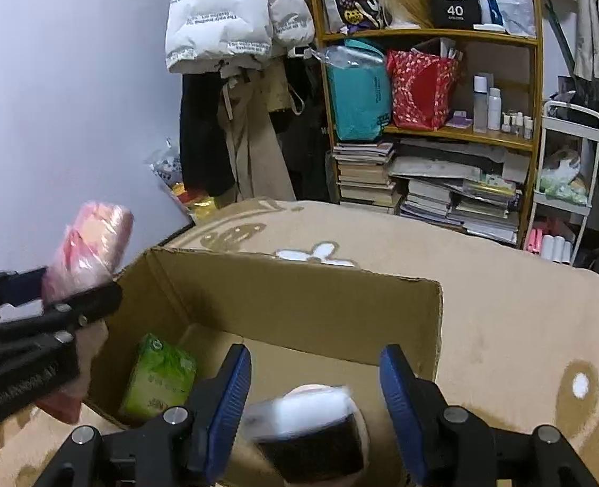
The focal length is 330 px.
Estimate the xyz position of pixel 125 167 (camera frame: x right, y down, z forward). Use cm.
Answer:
(-66.2, -29.6, 109.8)

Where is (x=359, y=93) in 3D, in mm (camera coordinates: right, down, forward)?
(177, -462, 918)

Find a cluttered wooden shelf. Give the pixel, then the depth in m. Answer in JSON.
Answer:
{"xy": [433, 129], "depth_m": 0.917}

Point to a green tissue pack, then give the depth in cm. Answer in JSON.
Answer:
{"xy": [160, 381], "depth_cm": 23.2}

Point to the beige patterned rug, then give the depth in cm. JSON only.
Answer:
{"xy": [555, 320], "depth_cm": 26.9}

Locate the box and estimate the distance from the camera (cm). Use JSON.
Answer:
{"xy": [296, 299], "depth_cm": 24.4}

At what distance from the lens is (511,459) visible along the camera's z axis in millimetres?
54

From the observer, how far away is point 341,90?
93.8cm

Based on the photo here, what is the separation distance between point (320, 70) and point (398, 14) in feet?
1.106

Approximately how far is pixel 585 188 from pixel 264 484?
1.080 m

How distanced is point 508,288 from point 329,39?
3.053 ft

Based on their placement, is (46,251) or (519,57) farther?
(46,251)

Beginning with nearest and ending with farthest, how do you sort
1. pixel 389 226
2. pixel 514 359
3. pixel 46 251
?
pixel 514 359, pixel 389 226, pixel 46 251

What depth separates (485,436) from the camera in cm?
5.9

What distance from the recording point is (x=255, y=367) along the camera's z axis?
0.284m

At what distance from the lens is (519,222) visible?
906mm

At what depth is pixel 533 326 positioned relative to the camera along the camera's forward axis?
0.271 meters

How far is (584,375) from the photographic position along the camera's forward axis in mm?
202

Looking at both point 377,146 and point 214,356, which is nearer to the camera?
point 214,356

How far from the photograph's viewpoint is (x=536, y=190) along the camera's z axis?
2.543ft

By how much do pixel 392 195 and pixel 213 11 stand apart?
32.36 inches

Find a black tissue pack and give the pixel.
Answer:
(311, 440)
